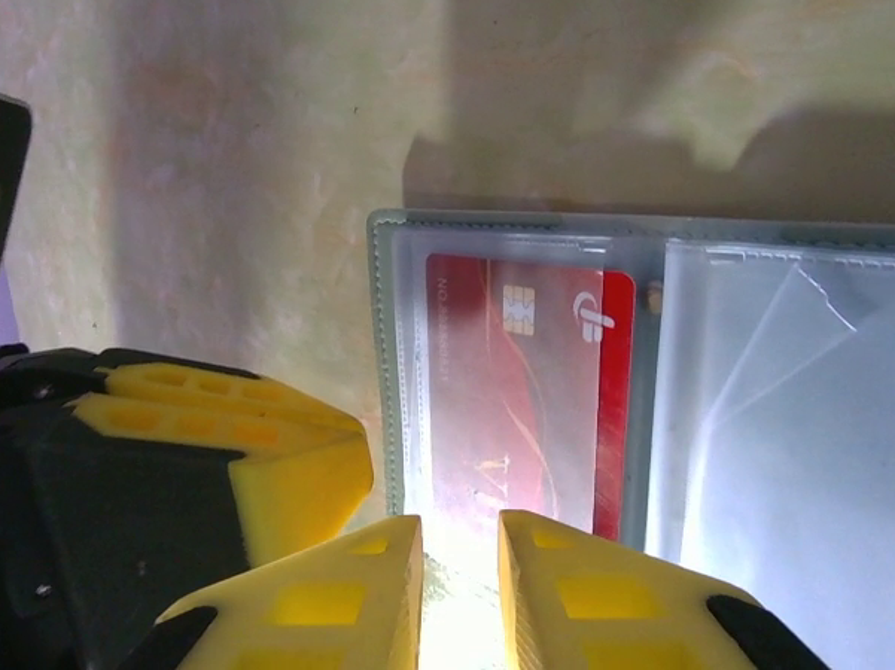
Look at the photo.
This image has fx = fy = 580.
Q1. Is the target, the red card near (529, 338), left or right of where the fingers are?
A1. right

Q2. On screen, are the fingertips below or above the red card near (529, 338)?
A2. below

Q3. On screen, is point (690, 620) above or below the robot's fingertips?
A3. below

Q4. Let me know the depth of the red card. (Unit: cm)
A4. about 13.1cm

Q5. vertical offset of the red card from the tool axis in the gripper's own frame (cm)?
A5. up by 1.2cm

